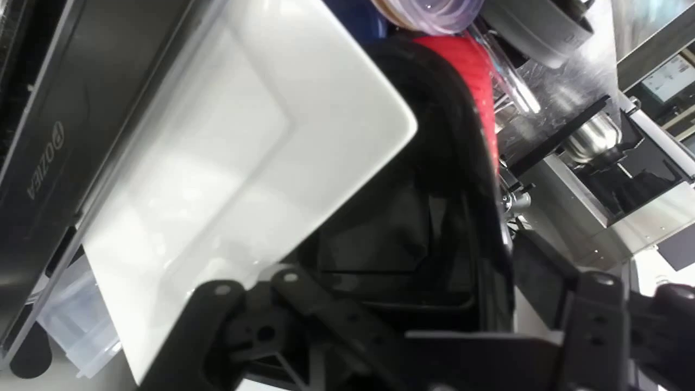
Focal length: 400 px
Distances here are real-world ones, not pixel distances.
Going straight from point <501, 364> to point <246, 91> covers 11.9 centimetres.
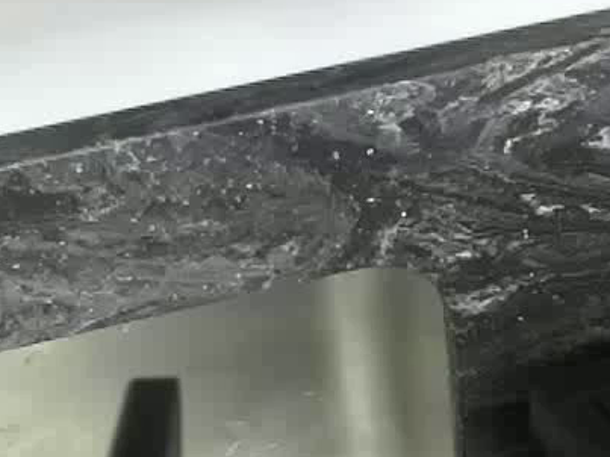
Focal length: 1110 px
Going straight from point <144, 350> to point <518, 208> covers 25.9 centimetres.
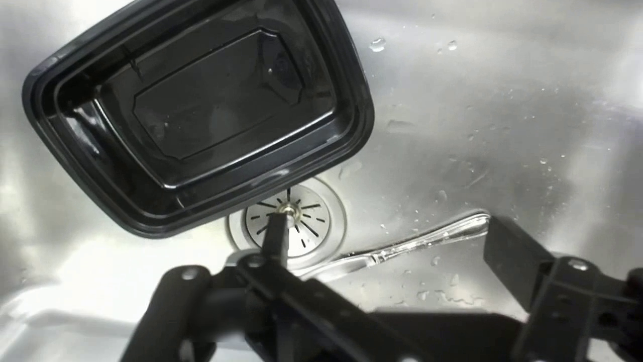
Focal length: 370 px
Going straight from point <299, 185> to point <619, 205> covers 26.1 centimetres.
